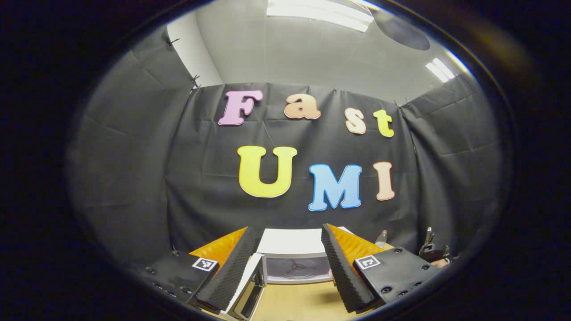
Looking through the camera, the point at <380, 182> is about 0.852 m away.
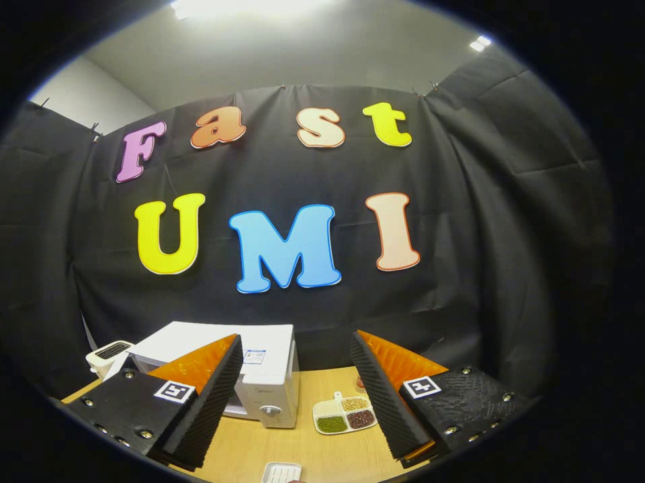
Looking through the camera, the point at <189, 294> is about 0.599 m away.
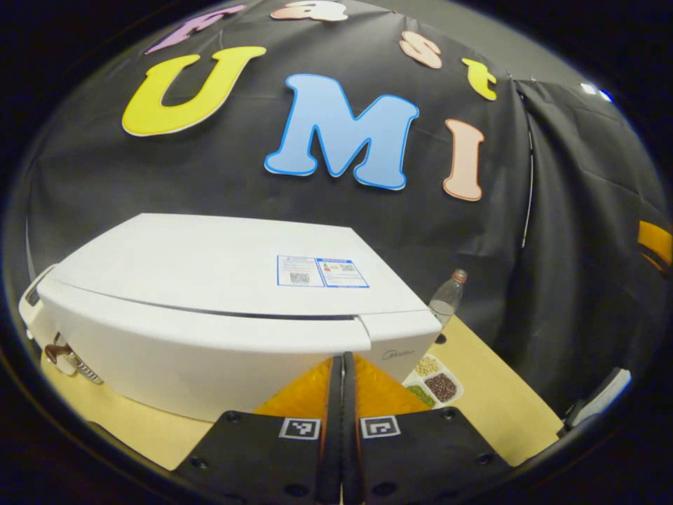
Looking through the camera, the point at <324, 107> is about 0.420 m away.
